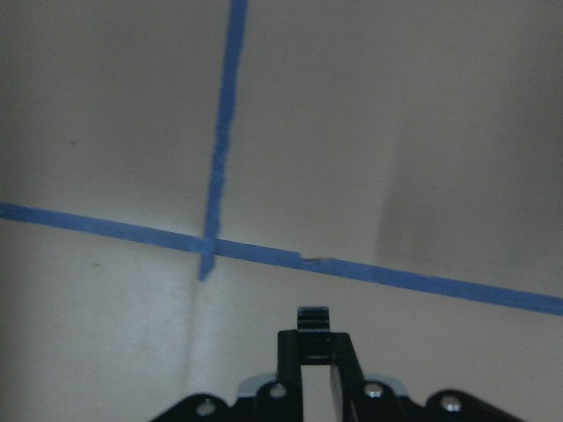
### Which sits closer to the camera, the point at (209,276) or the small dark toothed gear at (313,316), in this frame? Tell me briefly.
The small dark toothed gear at (313,316).

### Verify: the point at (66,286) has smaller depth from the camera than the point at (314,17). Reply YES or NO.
NO

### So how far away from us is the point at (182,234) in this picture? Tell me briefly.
Estimated at 24.9 cm.

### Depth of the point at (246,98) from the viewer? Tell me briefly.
Close to 23.6 cm.

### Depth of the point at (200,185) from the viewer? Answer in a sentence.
The depth is 24.5 cm.

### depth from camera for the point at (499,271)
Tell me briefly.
Estimated at 22.9 cm.

